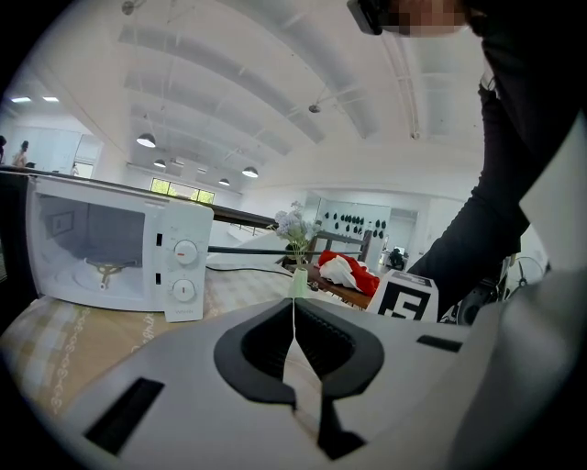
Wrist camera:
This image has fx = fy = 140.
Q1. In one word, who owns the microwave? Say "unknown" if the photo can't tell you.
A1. Unknown

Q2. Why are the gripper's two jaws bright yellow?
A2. They aren't yellow; they're black.

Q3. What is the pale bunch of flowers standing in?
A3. A small, pale vase

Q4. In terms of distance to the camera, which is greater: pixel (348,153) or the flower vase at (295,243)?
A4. pixel (348,153)

